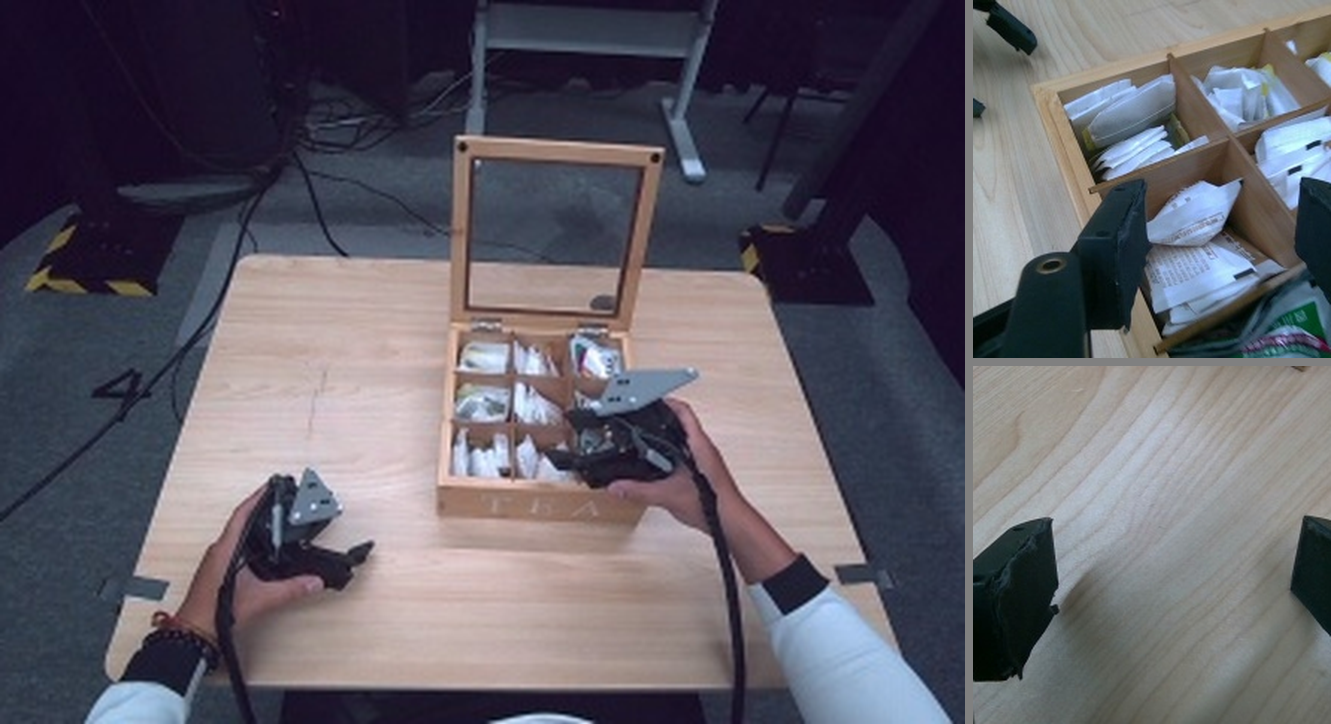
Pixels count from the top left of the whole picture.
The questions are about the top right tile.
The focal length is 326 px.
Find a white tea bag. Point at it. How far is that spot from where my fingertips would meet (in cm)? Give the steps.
Where the fingertips would meet: at (1220, 197), depth ≈ 11.2 cm
White tea bag: at (1196, 214), depth ≈ 16.1 cm
Forward = object depth - fingertip depth = 16.1 - 11.2 = 4.9 cm
Right of the fingertips ≈ -0.8 cm
Down from the fingertips ≈ 1.1 cm
Total distance = √(forward² + right² + down²) = √(4.9² + (-0.8)² + 1.1²) = 5.1 cm
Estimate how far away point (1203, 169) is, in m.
0.168
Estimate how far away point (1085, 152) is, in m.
0.200
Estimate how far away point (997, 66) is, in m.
0.292
